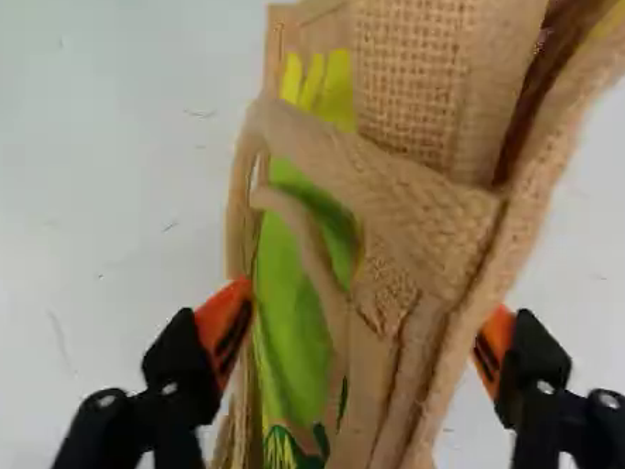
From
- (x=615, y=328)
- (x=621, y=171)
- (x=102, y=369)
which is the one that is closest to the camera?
(x=621, y=171)

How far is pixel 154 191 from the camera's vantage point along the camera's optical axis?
1.182ft

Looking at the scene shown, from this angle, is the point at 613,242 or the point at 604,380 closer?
the point at 613,242

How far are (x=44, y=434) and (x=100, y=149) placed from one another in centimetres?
39.6

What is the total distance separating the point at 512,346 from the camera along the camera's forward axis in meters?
0.121

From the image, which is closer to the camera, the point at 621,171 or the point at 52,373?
the point at 621,171

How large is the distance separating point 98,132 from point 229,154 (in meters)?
0.126

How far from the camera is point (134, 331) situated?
0.418 metres

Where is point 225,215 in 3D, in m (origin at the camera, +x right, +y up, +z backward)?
(-0.088, 0.020, -0.361)

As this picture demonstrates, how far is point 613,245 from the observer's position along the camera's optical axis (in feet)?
1.068

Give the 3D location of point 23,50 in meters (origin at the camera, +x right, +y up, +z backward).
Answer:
(-0.263, 0.169, -0.331)

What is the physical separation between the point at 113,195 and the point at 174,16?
18.2 cm

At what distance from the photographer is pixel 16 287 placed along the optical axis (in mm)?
416

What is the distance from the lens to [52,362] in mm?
444

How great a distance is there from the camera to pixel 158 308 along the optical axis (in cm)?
40.5

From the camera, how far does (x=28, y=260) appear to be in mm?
402

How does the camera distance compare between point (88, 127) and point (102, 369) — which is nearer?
point (88, 127)

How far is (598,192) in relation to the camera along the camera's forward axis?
310 millimetres

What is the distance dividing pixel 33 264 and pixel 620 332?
0.677 meters

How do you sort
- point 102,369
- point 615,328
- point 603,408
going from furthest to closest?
point 102,369 → point 615,328 → point 603,408

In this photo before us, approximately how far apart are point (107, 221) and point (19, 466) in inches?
16.04

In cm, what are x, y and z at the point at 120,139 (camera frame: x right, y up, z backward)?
(-18.3, 9.2, -34.7)

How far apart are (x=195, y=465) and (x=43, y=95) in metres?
0.381
